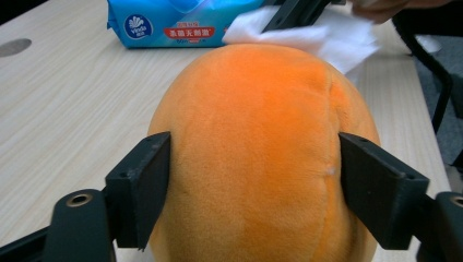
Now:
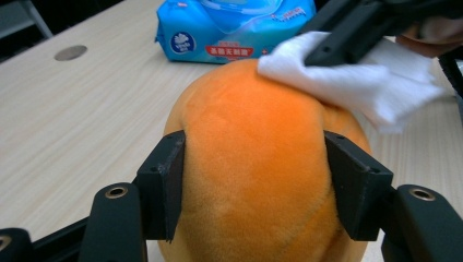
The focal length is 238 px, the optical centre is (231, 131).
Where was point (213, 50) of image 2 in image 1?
[172, 33]
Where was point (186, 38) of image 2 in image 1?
[141, 21]
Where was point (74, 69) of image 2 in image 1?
[18, 65]
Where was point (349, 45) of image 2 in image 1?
moved
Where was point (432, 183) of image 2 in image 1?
[399, 145]
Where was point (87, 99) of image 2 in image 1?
[36, 96]
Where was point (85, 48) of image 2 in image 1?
[29, 41]
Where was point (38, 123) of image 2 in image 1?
out of view
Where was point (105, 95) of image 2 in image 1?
[56, 90]
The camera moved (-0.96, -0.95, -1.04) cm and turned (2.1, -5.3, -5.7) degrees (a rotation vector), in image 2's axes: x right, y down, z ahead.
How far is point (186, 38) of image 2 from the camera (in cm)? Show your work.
Match in image 1: (141, 21)
Lens distortion: small
Corrected for the turn = (141, 21) rotated by (-2.1, 5.3, 5.7) degrees = (177, 27)
Disparity in y = 27 - 38 = -11 px
Pixels from centre = 27 - 131 = -104 px
Depth = (focal length * move down - pixels from centre * move ahead) / disparity = (238 * (-0.95) - (-104) * (-1.04)) / (-11) = (-226.1 - 108.16) / (-11) = -334.26 / (-11) = 30.4 cm
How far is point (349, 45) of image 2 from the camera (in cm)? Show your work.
Match in image 1: it moved, so can't triangulate
Estimated depth ~ 10.6 cm
